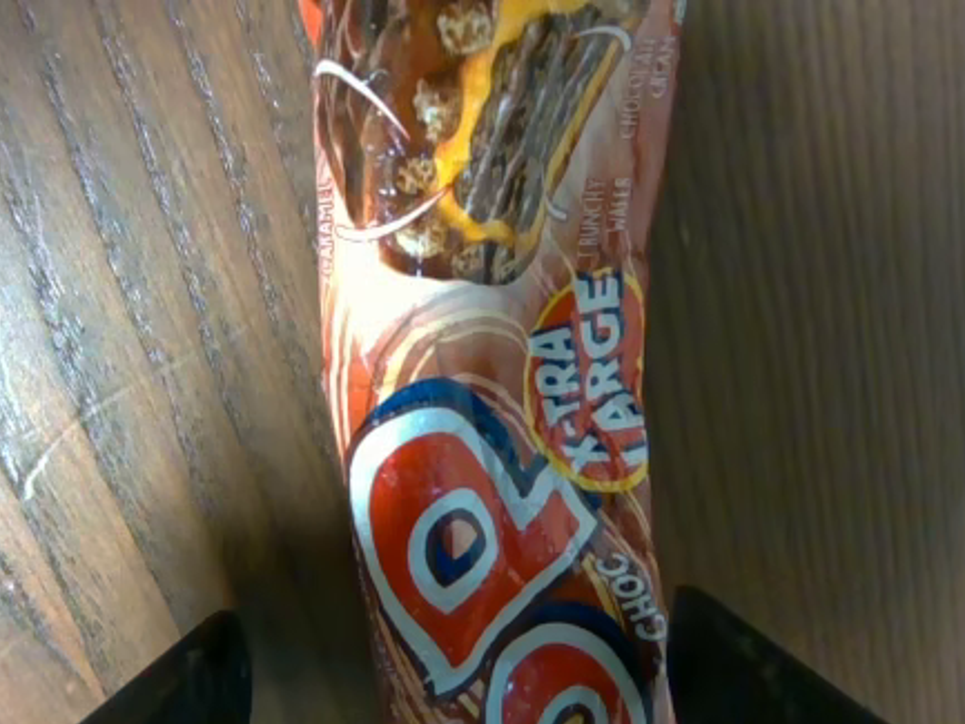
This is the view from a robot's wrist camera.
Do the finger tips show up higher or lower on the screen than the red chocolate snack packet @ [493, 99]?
lower
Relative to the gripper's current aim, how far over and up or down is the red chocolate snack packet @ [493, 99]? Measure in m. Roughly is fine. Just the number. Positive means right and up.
+0.01, +0.07
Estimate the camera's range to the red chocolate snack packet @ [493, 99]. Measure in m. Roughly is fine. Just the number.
0.07
